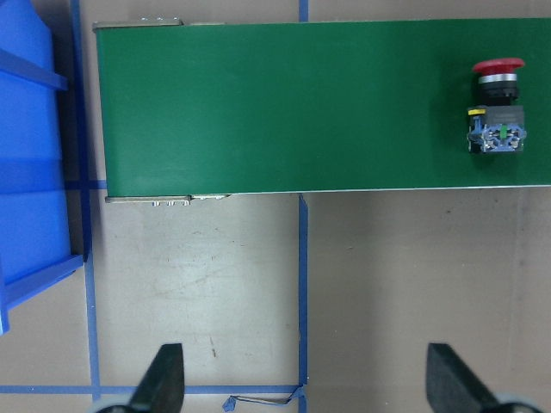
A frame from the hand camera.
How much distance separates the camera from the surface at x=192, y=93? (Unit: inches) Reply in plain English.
Close to 14 inches.

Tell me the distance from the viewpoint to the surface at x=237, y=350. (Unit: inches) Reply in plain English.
Its depth is about 18 inches.

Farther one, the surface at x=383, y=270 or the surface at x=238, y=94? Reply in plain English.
Looks like the surface at x=383, y=270.

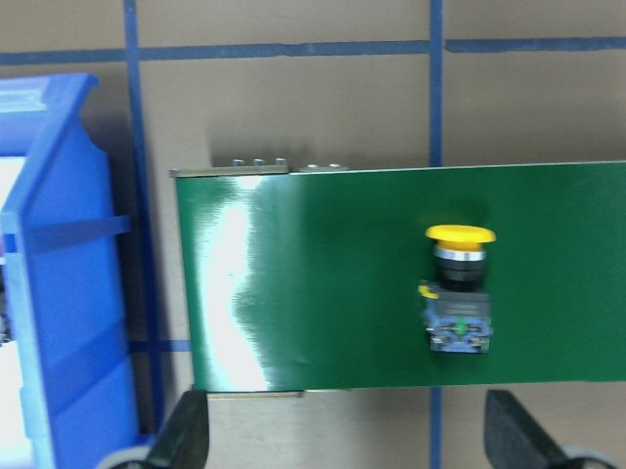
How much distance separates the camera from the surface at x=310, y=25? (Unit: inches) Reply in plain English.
Close to 14 inches.

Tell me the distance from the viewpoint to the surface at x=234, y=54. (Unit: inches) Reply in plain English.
Its depth is about 14 inches.

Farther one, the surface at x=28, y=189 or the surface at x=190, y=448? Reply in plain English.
Looks like the surface at x=28, y=189.

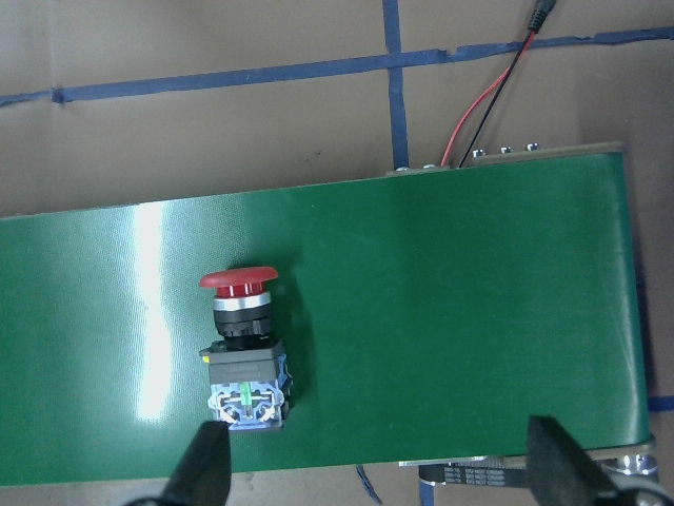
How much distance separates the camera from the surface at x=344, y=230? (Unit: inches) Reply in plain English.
Close to 10 inches.

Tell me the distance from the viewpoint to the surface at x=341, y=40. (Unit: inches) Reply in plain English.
Its depth is about 13 inches.

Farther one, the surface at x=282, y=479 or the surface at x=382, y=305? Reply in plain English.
Looks like the surface at x=282, y=479.

